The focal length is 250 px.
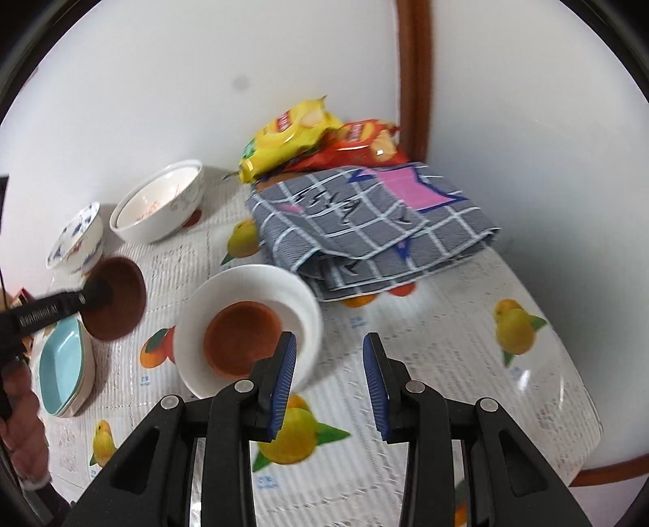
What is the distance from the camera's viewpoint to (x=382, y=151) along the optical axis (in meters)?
0.334

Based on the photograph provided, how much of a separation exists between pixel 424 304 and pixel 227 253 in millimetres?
248

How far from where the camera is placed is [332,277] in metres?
0.240

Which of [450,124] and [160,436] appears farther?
[450,124]

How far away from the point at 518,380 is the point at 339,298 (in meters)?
0.200

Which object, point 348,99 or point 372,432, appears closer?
point 372,432

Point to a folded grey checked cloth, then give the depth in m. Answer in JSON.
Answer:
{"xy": [373, 223], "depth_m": 0.279}

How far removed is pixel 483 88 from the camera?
27.0 centimetres

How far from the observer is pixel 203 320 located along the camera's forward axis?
0.645 ft

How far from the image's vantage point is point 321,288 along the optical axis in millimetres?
237

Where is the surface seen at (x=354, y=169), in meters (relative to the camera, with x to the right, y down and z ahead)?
(0.033, -0.145, 0.317)

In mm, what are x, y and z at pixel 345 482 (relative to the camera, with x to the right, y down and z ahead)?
(12, 162, 147)

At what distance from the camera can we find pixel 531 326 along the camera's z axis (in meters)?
0.203

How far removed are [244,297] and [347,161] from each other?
10.47 inches

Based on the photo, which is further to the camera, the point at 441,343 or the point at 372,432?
the point at 441,343

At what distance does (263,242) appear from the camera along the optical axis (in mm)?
273

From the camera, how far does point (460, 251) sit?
0.794 ft

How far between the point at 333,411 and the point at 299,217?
19.4cm
